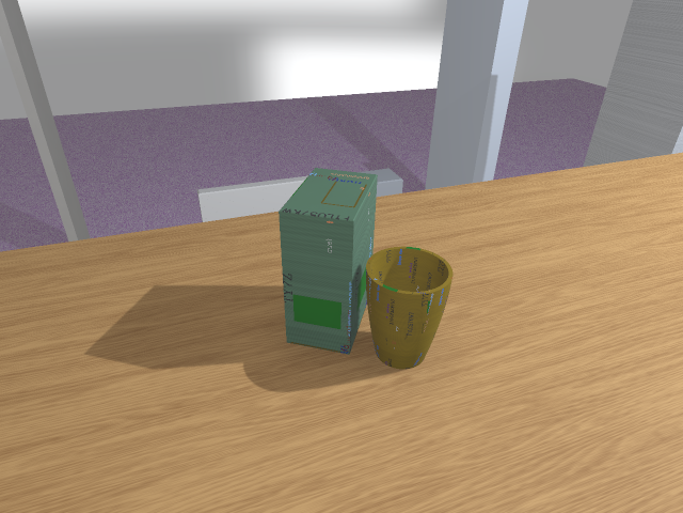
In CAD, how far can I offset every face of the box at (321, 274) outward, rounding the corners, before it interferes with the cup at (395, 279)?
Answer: About 8 millimeters
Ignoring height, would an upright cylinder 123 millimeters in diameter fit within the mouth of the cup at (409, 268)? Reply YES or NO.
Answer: NO
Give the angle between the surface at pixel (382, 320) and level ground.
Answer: About 83°
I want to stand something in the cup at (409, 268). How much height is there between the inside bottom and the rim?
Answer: About 89 millimeters
